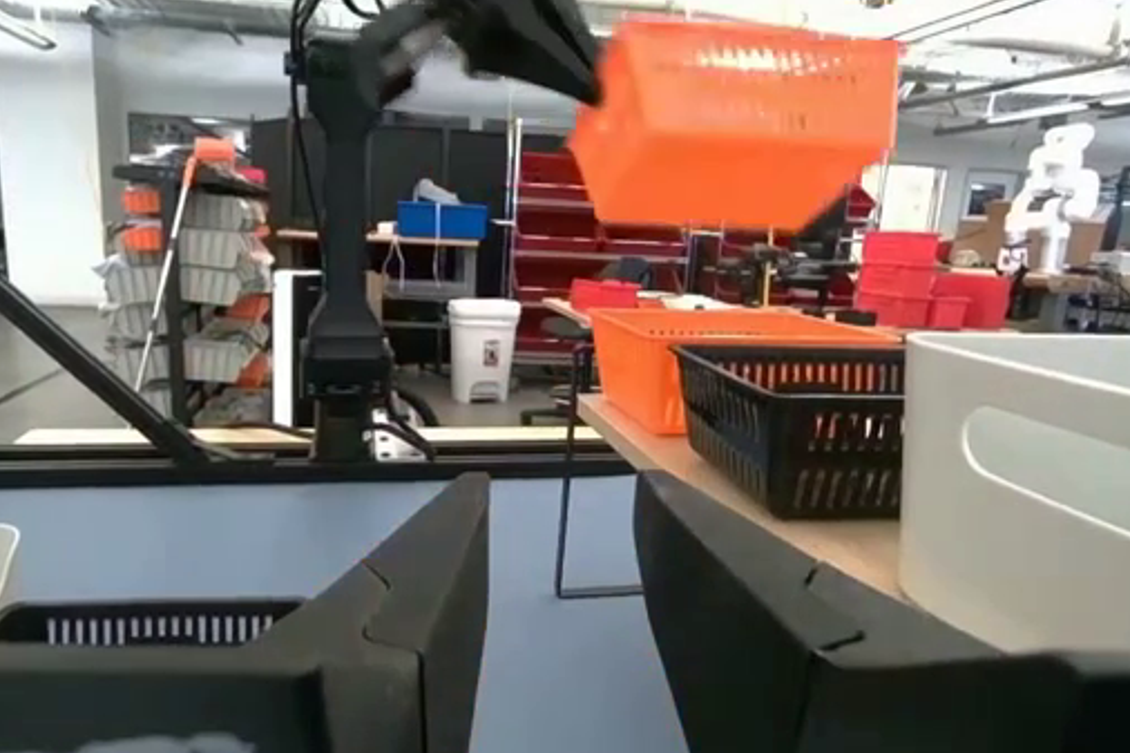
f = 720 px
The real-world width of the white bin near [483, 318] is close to 0.31 meters.
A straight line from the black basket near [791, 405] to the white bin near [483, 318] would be 3.39 meters long.
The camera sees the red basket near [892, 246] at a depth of 2.59 meters.
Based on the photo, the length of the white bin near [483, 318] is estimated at 0.49 meters.
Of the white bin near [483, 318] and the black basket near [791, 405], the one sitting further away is the white bin.
